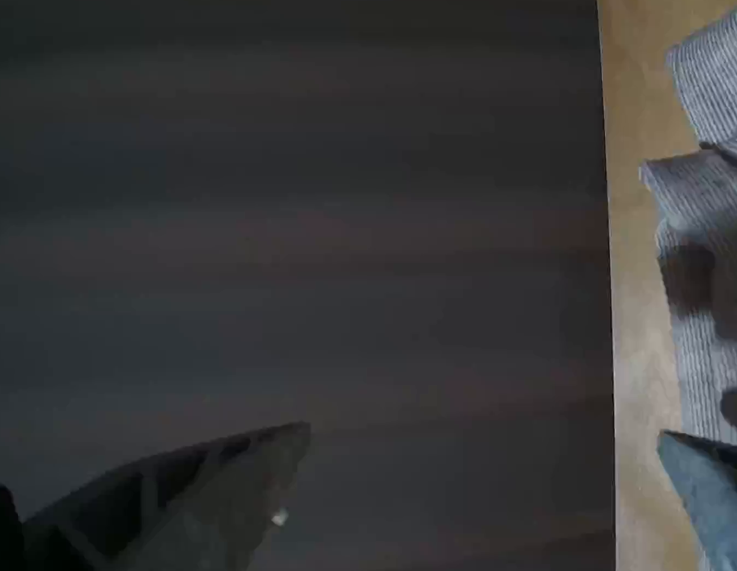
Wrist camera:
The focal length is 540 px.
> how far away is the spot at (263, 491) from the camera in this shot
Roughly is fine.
0.10m
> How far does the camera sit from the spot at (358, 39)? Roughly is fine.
0.71m
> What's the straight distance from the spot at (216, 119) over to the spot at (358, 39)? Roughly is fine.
0.21m
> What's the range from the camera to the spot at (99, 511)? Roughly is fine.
0.08m
